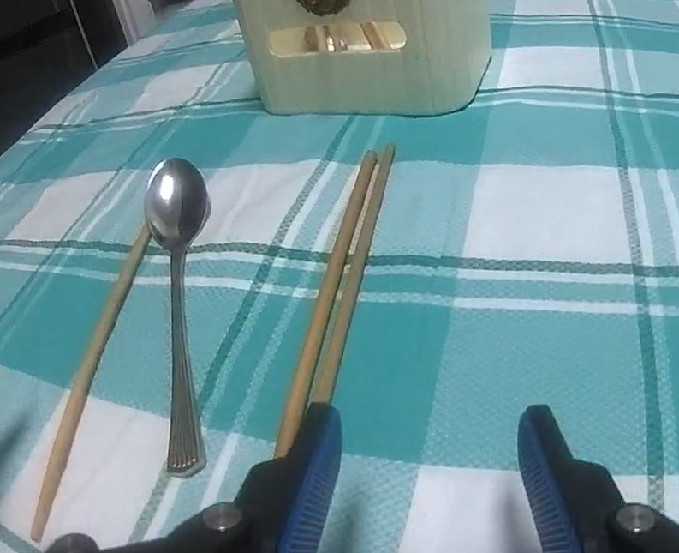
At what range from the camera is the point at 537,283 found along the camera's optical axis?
0.21 m

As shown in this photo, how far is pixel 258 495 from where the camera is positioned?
0.09 m

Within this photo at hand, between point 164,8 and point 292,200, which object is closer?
point 292,200

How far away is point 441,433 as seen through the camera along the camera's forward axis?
0.17m

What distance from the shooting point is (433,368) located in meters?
0.19

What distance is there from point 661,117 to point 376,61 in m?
0.19

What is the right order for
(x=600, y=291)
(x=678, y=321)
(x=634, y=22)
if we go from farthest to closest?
(x=634, y=22)
(x=600, y=291)
(x=678, y=321)

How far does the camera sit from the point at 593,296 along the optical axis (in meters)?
0.20

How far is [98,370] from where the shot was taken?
231mm

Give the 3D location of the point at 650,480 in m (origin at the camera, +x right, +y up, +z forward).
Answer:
(0.097, -0.067, 0.138)

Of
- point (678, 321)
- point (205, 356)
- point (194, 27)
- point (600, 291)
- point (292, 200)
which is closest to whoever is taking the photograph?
point (678, 321)

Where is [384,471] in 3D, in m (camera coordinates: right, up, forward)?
(0.013, -0.065, 0.168)

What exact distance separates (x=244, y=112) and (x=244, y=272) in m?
0.19

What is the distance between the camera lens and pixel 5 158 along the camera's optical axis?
0.49m

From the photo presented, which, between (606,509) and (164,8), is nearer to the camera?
(606,509)

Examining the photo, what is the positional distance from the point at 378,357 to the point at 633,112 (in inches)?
9.25

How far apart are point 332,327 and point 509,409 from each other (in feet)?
0.27

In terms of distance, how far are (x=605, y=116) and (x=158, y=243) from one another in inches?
11.08

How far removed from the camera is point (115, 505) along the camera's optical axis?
0.18 meters

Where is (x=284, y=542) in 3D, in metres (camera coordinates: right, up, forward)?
(-0.010, -0.042, 0.077)

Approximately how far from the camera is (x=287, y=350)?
0.22m

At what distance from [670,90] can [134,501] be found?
39.7 cm

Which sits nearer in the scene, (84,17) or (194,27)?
(194,27)
